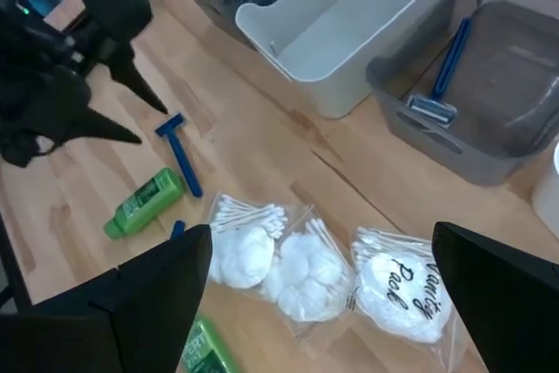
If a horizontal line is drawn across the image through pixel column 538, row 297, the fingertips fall above it.
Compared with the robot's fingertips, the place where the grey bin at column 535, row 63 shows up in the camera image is higher.
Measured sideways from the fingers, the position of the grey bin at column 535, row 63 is 21 cm to the right.
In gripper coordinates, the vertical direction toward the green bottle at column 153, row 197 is down.
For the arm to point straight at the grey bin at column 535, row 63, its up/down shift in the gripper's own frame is 5 cm up.
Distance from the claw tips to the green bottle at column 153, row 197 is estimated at 30 cm.
